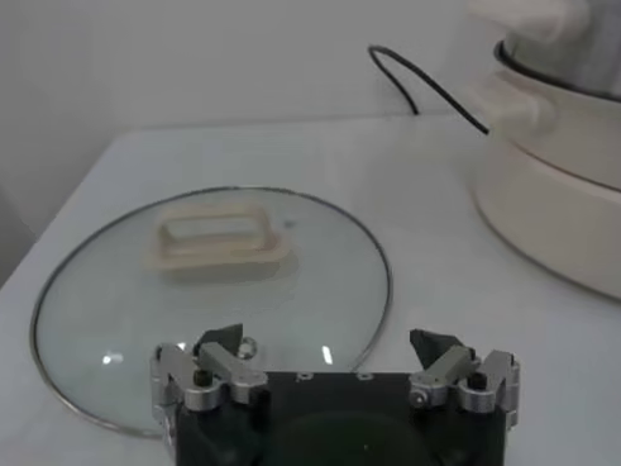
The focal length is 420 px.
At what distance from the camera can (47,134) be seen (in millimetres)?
585

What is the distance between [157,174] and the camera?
1.631 ft

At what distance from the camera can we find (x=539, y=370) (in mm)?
270

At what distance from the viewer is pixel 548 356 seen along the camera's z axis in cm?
27.9

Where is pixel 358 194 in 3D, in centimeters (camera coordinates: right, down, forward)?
(5.2, -4.2, 45.6)

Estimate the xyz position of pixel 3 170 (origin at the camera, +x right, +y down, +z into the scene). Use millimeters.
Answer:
(-453, -92, 603)

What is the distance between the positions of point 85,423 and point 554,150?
1.174 ft

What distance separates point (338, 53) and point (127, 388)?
19.54 inches

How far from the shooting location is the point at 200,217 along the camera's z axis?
0.31 metres

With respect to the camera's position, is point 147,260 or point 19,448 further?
point 147,260

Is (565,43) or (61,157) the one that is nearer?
(565,43)

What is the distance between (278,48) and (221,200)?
25.5 cm

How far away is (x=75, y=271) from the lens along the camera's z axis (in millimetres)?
350

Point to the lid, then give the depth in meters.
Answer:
(209, 298), 0.321 meters

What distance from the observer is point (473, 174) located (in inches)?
19.26

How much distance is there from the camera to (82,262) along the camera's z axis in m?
0.36

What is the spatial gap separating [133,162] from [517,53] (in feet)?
1.43
